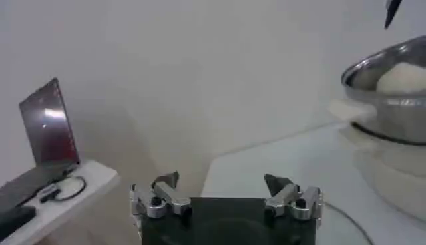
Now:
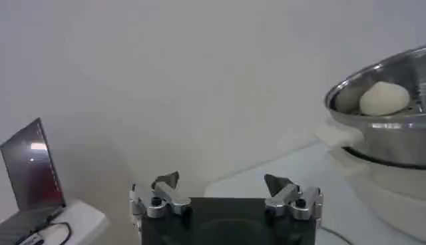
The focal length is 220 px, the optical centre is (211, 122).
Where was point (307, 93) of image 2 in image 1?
[323, 74]
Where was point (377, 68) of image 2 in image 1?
[400, 49]
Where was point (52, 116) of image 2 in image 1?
[68, 79]
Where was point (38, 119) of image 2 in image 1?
[56, 79]
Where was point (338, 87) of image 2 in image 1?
[357, 66]
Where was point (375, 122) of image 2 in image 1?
[391, 97]
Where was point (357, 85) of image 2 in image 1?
[377, 65]
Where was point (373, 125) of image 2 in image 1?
[388, 101]
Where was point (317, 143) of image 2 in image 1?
[327, 126]
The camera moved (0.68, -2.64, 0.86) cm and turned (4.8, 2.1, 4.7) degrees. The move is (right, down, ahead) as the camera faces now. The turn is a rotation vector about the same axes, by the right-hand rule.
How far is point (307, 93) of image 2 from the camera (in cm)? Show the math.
Same point in image 1: (323, 74)
Lens distortion: small
Corrected for the turn = (323, 74) rotated by (-4.8, -2.1, -4.7) degrees = (308, 85)
Parallax in y = 85 - 93 = -8 px, too small to triangulate
Depth ≈ 66.3 cm
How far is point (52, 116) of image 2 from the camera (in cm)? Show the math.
Same point in image 1: (68, 79)
Lens distortion: small
Corrected for the turn = (68, 79) rotated by (-4.8, -2.1, -4.7) degrees = (56, 109)
Parallax in y = 109 - 116 = -7 px, too small to triangulate
Depth ≈ 80.4 cm
